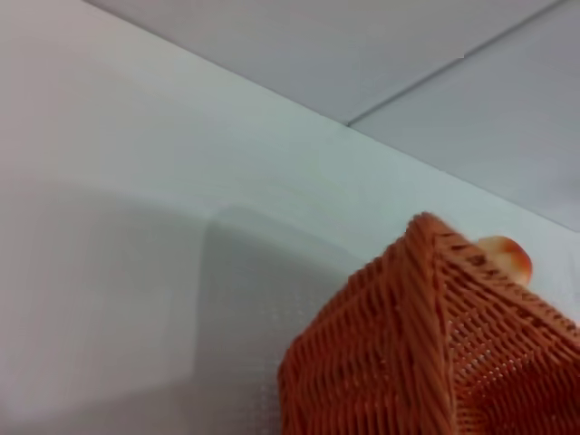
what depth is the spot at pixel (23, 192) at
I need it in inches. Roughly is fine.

9 in

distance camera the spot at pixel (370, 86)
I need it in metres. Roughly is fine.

0.39 m

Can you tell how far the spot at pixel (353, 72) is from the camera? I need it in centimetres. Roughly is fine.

37 cm

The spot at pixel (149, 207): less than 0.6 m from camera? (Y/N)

Y

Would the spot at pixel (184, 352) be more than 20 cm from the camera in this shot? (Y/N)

Y

